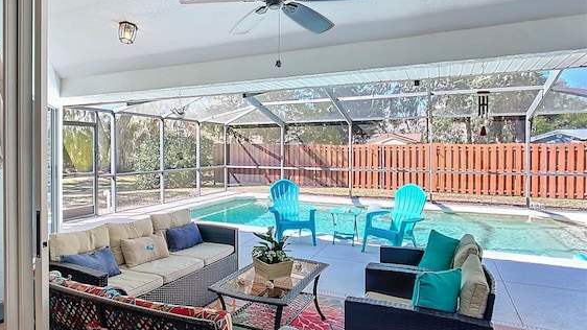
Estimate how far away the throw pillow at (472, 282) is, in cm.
204.7
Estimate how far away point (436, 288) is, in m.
2.170
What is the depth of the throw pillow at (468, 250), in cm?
262.5
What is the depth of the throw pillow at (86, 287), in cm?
185.4
